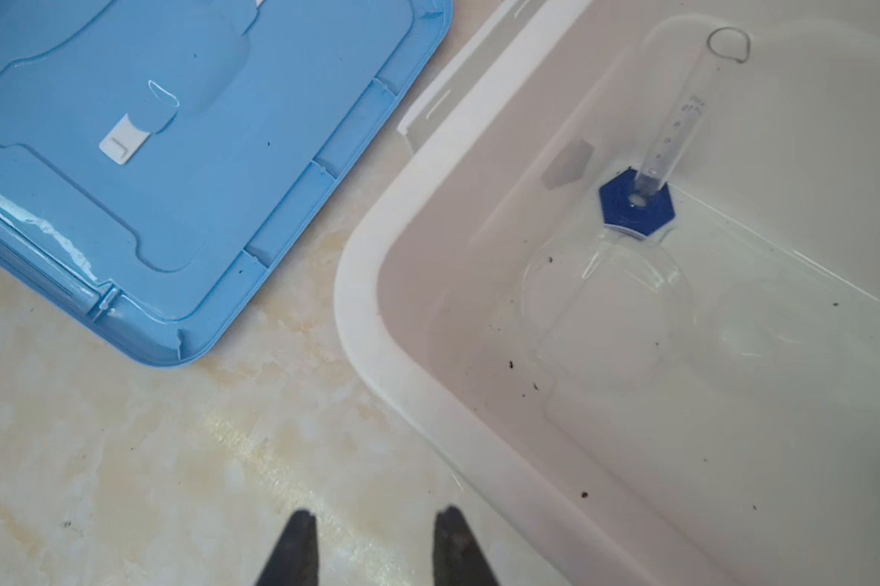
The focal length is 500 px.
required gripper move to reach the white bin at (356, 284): Left 0.2 centimetres, up 1.4 centimetres, forward 6.5 centimetres
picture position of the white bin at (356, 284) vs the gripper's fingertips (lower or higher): Higher
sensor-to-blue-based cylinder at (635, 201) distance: 30.8 centimetres
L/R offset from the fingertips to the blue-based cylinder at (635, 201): Right 16.6 centimetres
